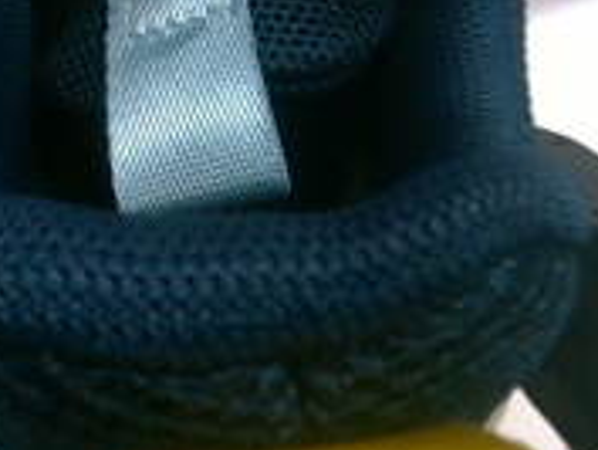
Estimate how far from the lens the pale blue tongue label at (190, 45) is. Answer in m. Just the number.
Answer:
0.070
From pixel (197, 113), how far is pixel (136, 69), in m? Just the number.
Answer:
0.008
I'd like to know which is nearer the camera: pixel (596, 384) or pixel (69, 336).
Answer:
pixel (69, 336)
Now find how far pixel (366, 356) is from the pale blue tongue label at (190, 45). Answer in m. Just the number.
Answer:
0.033
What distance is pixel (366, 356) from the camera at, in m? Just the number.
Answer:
0.065
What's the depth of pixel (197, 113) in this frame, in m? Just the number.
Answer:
0.069
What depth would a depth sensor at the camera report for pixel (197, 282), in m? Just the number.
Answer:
0.060
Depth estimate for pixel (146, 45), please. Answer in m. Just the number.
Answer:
0.070
